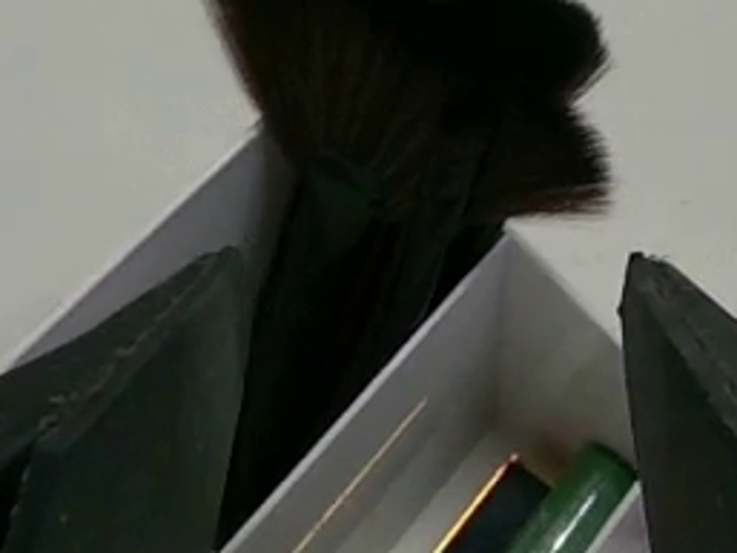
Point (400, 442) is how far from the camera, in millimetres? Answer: ~257 mm
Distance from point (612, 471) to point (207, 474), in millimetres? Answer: ~164 mm
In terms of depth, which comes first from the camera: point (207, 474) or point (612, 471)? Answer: Point (207, 474)
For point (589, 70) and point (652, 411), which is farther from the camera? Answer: Point (589, 70)
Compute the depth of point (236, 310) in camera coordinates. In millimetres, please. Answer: ~151 mm
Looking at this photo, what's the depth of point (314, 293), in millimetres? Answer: ~237 mm
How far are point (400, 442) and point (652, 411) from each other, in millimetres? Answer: ~137 mm
